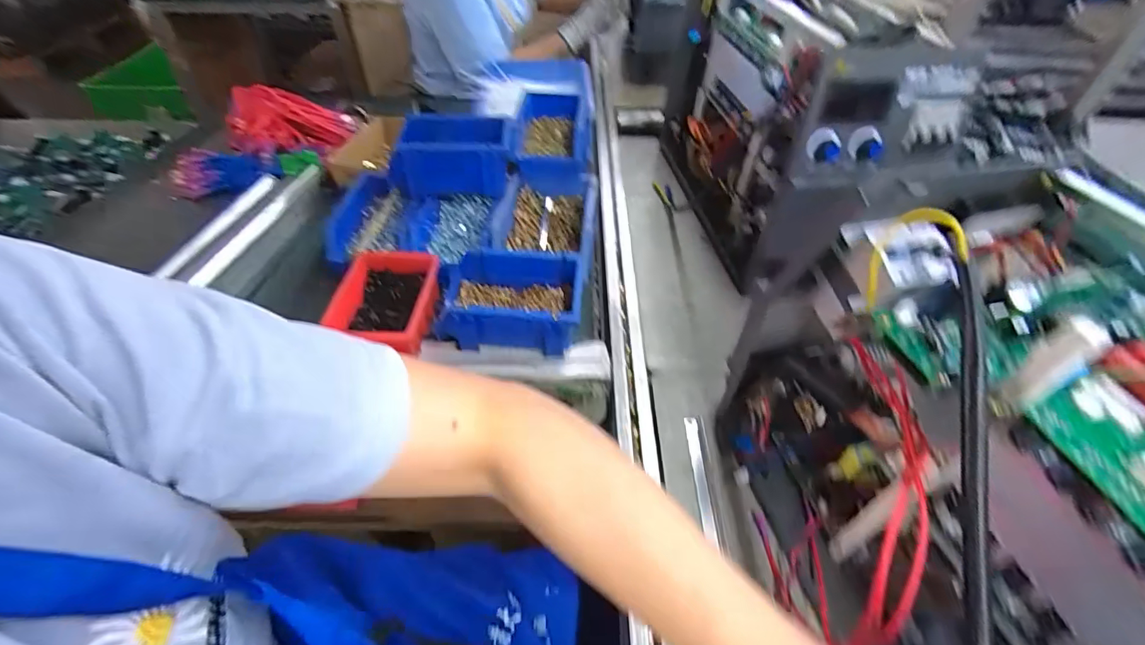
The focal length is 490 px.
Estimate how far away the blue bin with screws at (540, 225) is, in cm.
65.4
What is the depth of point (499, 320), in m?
0.520
